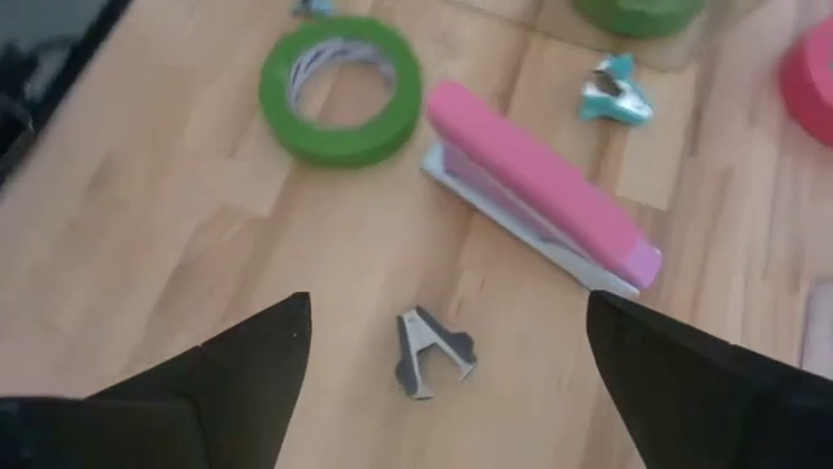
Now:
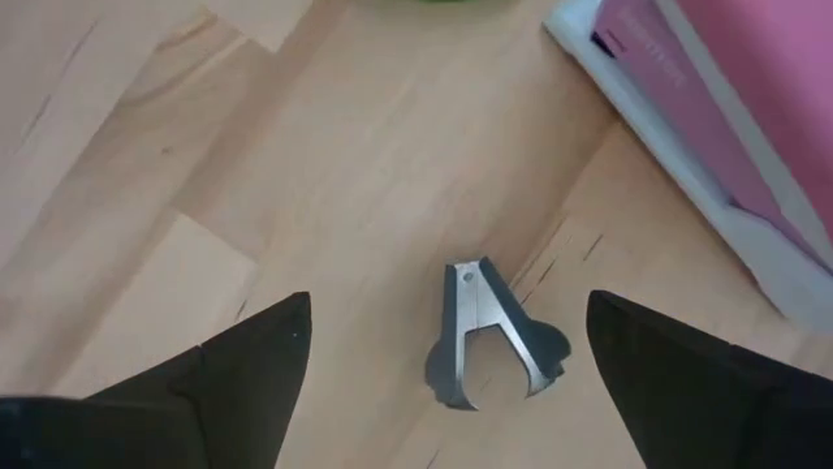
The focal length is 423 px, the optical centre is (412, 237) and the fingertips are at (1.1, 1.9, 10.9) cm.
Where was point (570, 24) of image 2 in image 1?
[433, 165]
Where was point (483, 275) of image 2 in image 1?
[419, 316]
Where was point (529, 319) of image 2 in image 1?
[451, 334]
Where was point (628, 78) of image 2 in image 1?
[471, 187]
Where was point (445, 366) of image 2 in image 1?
[406, 371]
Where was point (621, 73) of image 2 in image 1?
[467, 185]
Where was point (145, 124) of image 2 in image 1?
[194, 278]
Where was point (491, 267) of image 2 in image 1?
[423, 310]
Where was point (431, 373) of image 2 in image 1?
[399, 377]
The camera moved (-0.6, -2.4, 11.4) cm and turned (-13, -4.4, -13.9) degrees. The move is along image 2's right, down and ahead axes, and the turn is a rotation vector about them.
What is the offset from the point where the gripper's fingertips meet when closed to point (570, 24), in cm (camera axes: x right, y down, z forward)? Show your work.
In image 1: (433, 165)
Lens distortion: small
With the camera's turn undone = (433, 165) rotated by (13, 4.4, 13.9) degrees = (498, 72)
Shift in x = 498 - 570 = -72 px
Pixels from centre = 498 - 412 = 86 px
Depth = (focal length * move right - pixels from centre * move ahead) / shift = (423 * (-0.6) - 86 * 11.4) / (-72) = (-253.8 - 980.4) / (-72) = -1234.2 / (-72) = 17.1 cm
Right of the camera = (x - centre x) * depth / focal length = (570 - 412) * 17.1 / 423 = 6.4 cm
Down from the camera = (y - centre y) * depth / focal length = (24 - 237) * 17.1 / 423 = -8.6 cm
From the fingertips = (right, down, depth) - fingertips = (6.4, -8.6, 17.1) - (1.1, 1.9, 10.9) = (5.3, -10.5, 6.2) cm
Between the fingers? no
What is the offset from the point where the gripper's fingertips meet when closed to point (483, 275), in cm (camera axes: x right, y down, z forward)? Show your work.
In image 1: (419, 316)
Lens distortion: small
With the camera's turn undone = (419, 316) rotated by (13, 4.4, 13.9) degrees = (444, 223)
Shift in y = 223 - 275 = -52 px
Pixels from centre = 223 - 237 = -14 px
Depth = (focal length * move down - pixels from centre * move ahead) / shift = (423 * (-2.4) - (-14) * 11.4) / (-52) = (-1015.2 - (-159.6)) / (-52) = -855.6 / (-52) = 16.5 cm
Right of the camera = (x - centre x) * depth / focal length = (483 - 412) * 16.5 / 423 = 2.8 cm
Down from the camera = (y - centre y) * depth / focal length = (275 - 237) * 16.5 / 423 = 1.5 cm
From the fingertips = (right, down, depth) - fingertips = (2.8, 1.5, 16.5) - (1.1, 1.9, 10.9) = (1.7, -0.4, 5.6) cm
Between the fingers? no
